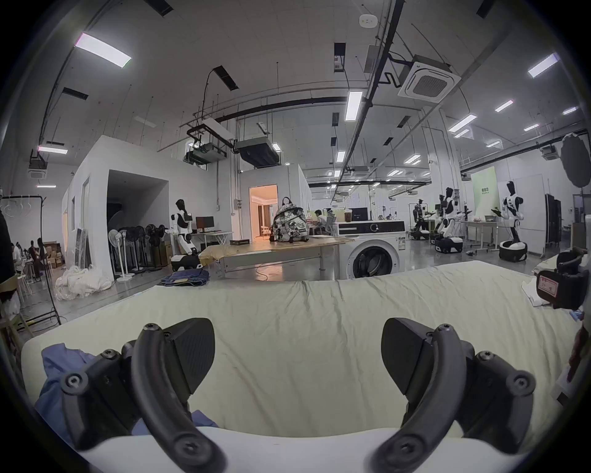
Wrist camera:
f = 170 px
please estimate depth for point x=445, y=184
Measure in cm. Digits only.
464

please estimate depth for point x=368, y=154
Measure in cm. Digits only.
779

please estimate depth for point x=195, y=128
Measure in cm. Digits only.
366

